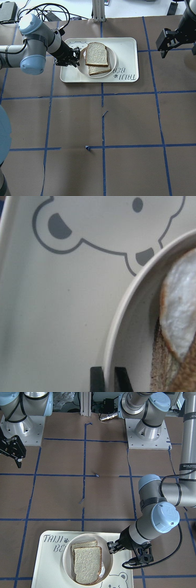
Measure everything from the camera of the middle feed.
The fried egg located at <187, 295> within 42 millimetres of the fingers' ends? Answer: No
